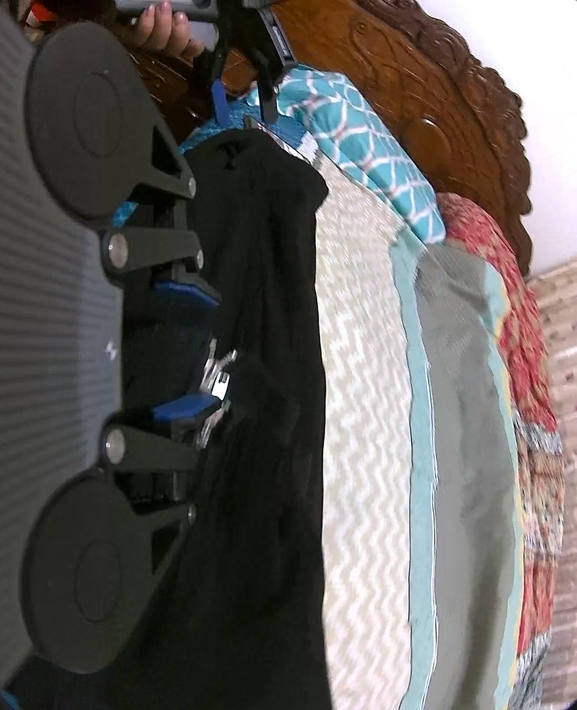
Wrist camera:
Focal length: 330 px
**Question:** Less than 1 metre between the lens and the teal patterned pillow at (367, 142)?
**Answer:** yes

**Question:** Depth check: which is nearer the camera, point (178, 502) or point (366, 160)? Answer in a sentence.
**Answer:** Of the two, point (178, 502) and point (366, 160), the one nearest the camera is point (178, 502).

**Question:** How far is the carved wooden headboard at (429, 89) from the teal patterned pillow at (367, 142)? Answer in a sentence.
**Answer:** The carved wooden headboard at (429, 89) and the teal patterned pillow at (367, 142) sit about 0.370 metres from each other.

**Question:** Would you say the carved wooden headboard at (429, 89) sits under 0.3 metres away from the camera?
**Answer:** no

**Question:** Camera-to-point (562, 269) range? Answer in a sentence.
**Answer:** The distance from the camera to point (562, 269) is 1.174 metres.

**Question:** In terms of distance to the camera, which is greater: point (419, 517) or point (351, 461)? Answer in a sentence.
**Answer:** Comparing point (351, 461) and point (419, 517), the more distant object is point (419, 517).

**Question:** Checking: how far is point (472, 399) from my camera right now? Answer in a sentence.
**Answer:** Judging by eye, point (472, 399) is 0.659 metres from the camera.

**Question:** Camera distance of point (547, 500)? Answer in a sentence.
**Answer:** From where the picture was taken, point (547, 500) is about 0.701 metres away.

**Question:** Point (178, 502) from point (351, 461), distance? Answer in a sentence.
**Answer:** The actual distance between point (178, 502) and point (351, 461) is close to 0.316 metres.

